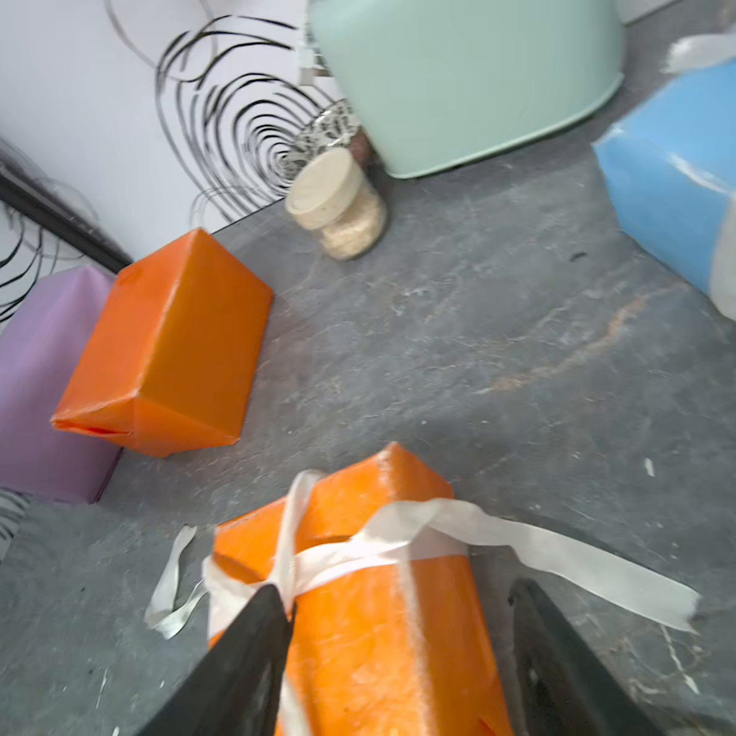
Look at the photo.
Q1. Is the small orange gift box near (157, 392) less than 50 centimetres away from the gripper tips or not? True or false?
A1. True.

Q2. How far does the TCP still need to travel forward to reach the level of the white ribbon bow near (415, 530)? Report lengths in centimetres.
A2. Looks like 7.8 centimetres.

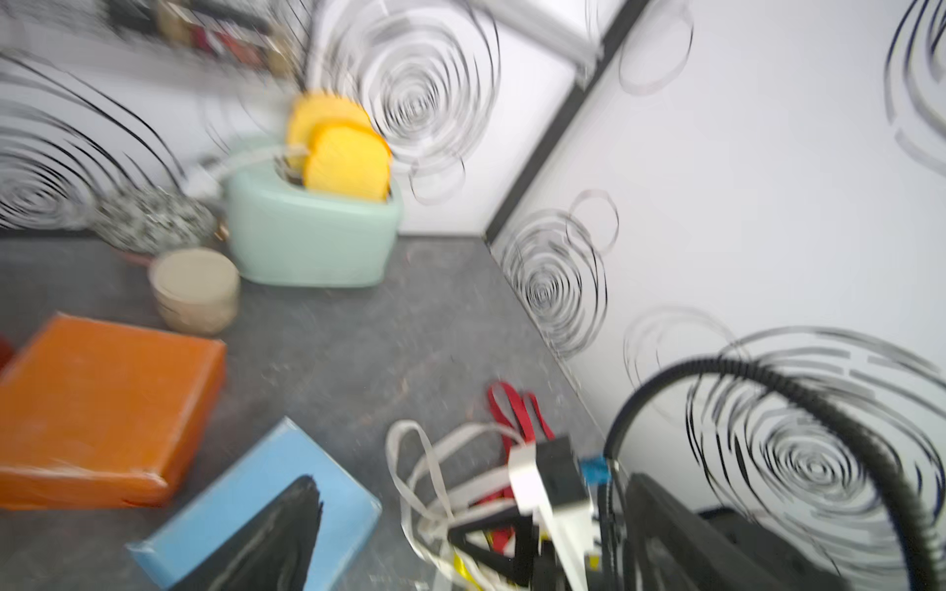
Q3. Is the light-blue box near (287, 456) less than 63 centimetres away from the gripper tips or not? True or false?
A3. True.

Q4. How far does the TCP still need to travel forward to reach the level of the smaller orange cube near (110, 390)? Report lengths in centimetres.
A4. Looks like 16.3 centimetres.

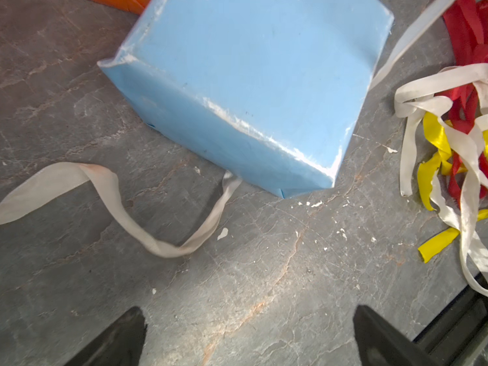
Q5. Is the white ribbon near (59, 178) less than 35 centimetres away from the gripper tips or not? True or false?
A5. True.

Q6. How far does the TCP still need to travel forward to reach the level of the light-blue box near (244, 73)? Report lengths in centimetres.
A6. Looks like 6.6 centimetres.

